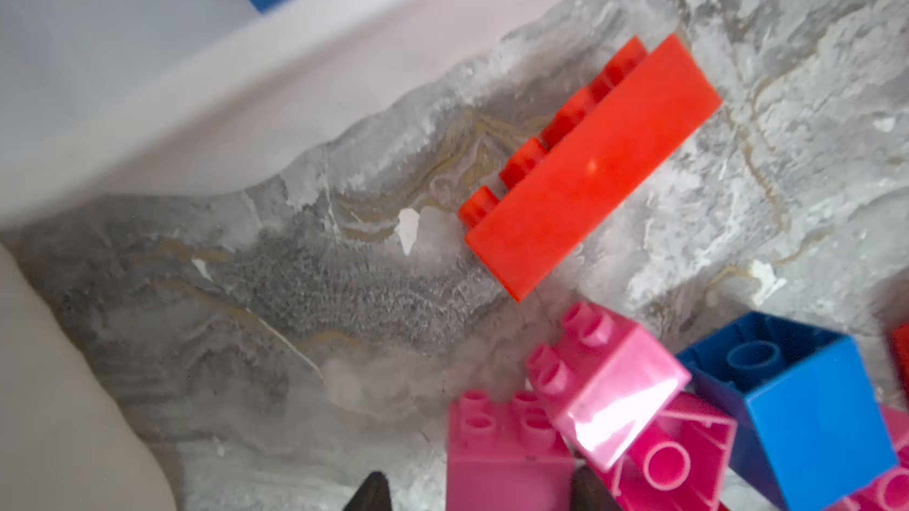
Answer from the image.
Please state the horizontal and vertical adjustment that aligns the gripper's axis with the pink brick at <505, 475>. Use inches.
0.3 in right, 0.3 in up
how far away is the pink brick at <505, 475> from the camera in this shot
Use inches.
Roughly 3.5 in
